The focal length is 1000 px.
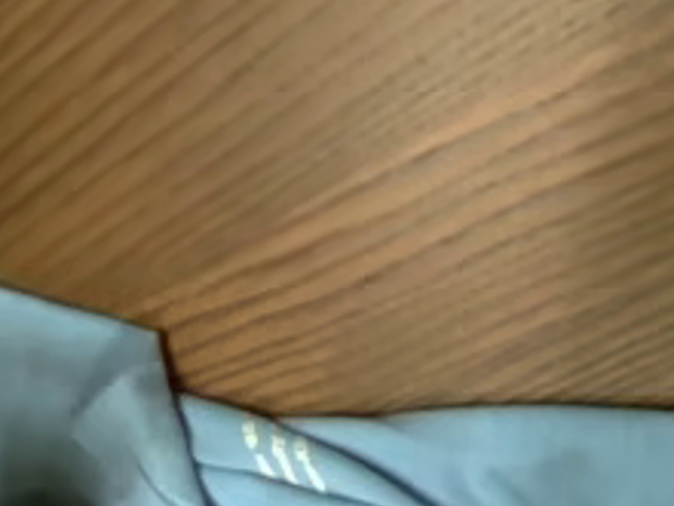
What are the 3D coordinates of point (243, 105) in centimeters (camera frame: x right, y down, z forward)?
(-3.1, -4.9, 32.9)

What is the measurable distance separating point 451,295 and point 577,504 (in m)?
0.082

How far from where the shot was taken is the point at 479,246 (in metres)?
0.318

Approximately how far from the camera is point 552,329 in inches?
12.53

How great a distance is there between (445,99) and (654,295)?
0.089 meters

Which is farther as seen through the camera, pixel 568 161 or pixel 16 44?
pixel 16 44

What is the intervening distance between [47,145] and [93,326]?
68 millimetres

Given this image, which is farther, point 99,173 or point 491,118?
point 99,173

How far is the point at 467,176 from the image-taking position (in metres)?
0.314

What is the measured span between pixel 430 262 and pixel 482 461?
0.233 feet

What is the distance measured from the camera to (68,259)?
36.4cm

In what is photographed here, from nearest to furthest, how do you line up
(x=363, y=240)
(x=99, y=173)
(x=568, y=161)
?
(x=568, y=161)
(x=363, y=240)
(x=99, y=173)

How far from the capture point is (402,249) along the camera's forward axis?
326mm

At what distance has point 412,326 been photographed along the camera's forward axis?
332 millimetres

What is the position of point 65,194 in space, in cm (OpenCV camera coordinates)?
(-9.7, -2.1, 35.7)

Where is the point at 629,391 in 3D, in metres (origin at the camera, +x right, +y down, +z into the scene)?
(0.094, 0.044, 0.317)

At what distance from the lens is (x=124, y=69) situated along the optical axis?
0.338m

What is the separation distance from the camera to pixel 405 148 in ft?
1.040

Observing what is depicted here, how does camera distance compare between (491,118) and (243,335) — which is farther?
(243,335)

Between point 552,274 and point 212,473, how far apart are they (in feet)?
0.479

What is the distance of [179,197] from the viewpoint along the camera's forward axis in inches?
13.57

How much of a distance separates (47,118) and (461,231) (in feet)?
0.495

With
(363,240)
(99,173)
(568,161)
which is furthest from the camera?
(99,173)
